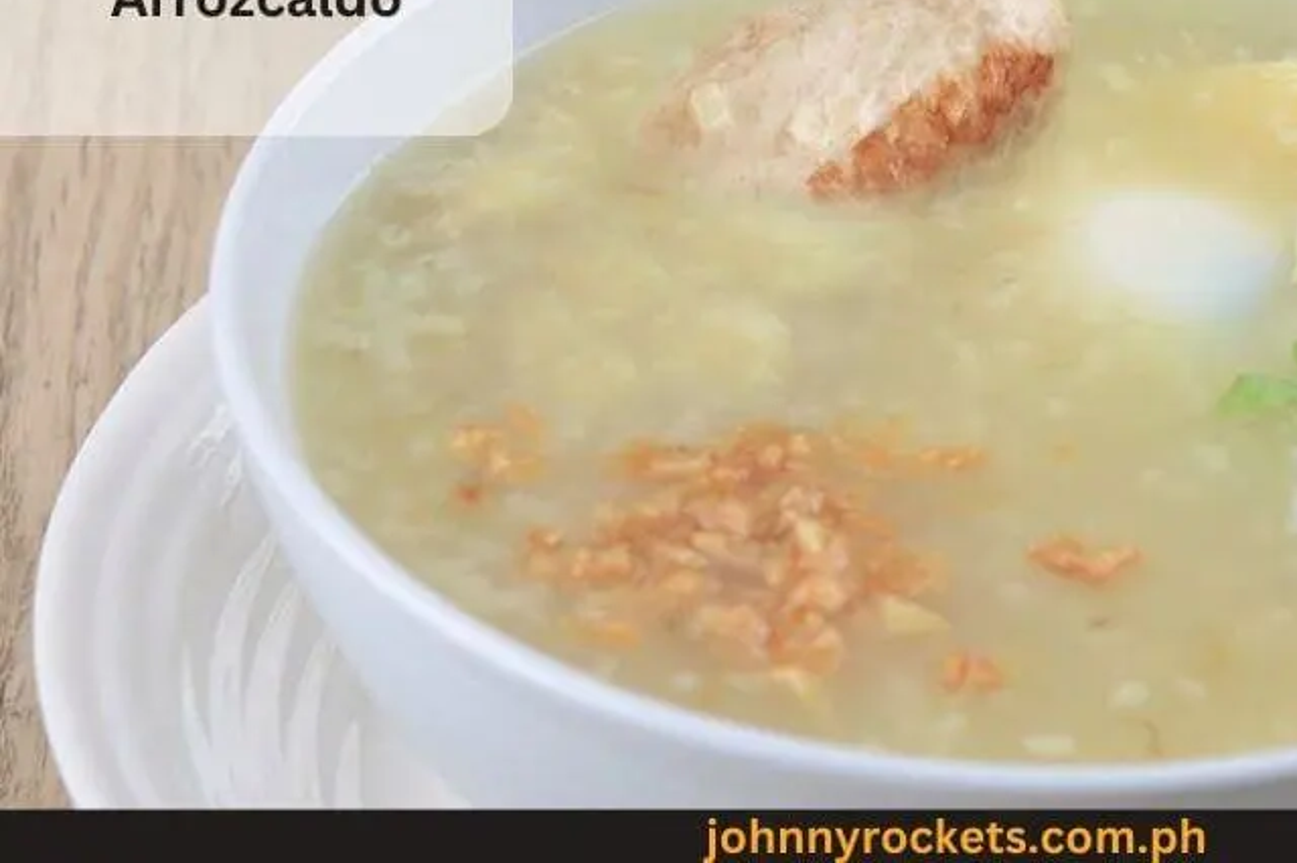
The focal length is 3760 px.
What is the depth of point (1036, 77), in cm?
42.8
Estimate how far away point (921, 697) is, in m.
0.352
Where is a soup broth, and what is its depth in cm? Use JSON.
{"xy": [1060, 385], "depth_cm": 38.9}
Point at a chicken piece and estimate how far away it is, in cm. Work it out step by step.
Position in the image: (864, 86)
Edges: (653, 144), (1066, 31)
Span in pixels = sqrt((1066 - 653)^2 + (144 - 31)^2) = 428 px
True span ≈ 4.8 cm
Depth = focal length * true span / span in pixels = 3760 * 4.8 / 428 = 42.2 cm
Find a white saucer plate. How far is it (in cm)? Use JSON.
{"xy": [296, 726], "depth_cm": 38.0}
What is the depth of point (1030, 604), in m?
0.362
